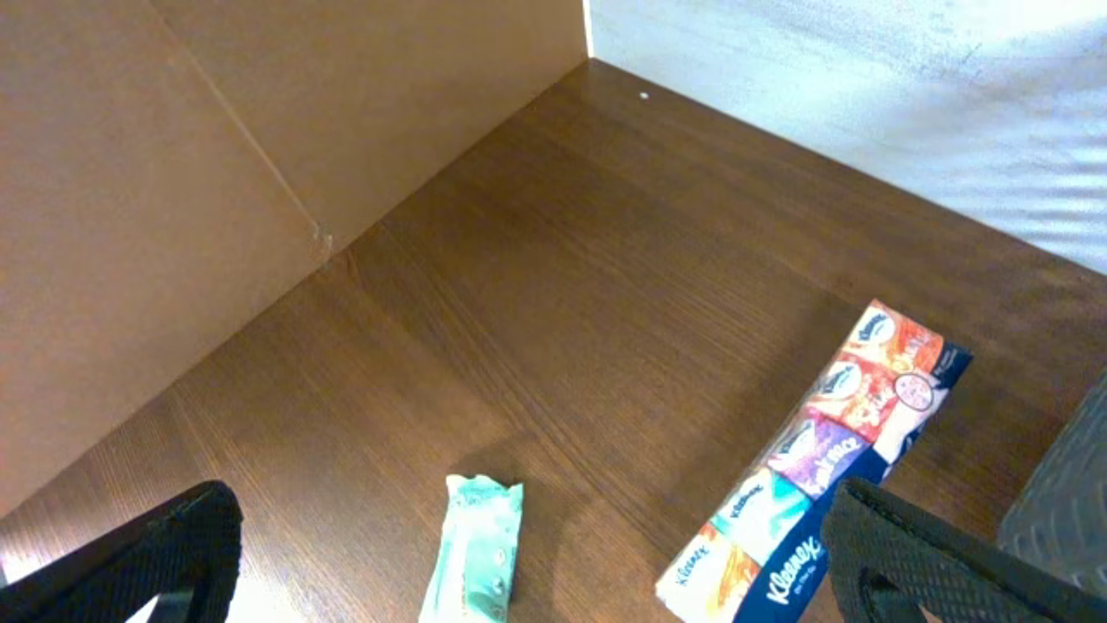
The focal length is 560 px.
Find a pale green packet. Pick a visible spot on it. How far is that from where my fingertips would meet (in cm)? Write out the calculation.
Where the fingertips would meet: at (549, 511), depth ≈ 9.5 cm
Pale green packet: at (474, 570), depth ≈ 38.2 cm
Ahead = object depth - fingertip depth = 38.2 - 9.5 = 28.7 cm
Right of the fingertips ≈ -5.3 cm
Down from the fingertips ≈ 14.2 cm
Distance = √(ahead² + right² + down²) = √(28.7² + (-5.3)² + 14.2²) = 32.5 cm
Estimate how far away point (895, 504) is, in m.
0.08
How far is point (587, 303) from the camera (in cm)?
53.1
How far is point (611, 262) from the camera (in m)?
0.55
